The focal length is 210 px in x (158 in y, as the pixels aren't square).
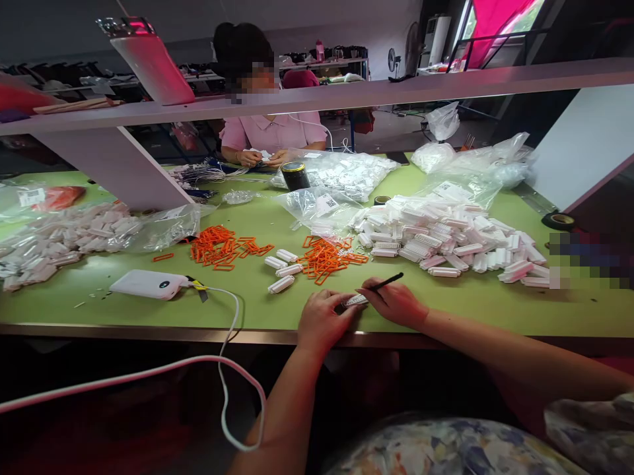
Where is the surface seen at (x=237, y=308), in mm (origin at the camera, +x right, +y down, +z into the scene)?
(-148, 179, 425)

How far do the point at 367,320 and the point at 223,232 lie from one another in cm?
47.7

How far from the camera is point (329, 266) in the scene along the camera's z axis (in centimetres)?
47.2

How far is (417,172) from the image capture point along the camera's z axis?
2.423ft

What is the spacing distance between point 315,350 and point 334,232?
1.045 ft

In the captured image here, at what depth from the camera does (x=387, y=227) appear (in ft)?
1.60

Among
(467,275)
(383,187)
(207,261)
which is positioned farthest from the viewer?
(383,187)

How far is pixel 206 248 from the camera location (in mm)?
583

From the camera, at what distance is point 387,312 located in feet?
1.06

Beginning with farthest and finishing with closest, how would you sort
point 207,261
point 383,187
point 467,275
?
point 383,187 > point 207,261 > point 467,275

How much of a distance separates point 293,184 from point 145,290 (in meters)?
0.46

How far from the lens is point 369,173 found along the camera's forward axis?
662 millimetres

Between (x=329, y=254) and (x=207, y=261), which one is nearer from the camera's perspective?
(x=329, y=254)

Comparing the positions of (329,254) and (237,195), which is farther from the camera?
(237,195)

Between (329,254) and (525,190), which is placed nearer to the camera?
(329,254)

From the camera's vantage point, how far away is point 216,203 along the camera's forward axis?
2.566ft

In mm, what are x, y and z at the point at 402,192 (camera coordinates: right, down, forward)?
(263, -182, 636)

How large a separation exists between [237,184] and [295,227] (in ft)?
1.43

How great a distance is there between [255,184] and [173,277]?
523 mm

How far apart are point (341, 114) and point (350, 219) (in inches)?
180.07

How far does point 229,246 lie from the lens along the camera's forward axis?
1.912 ft

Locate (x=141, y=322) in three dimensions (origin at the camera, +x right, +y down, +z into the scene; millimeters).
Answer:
(-349, 226, 469)

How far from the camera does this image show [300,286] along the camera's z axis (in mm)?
455
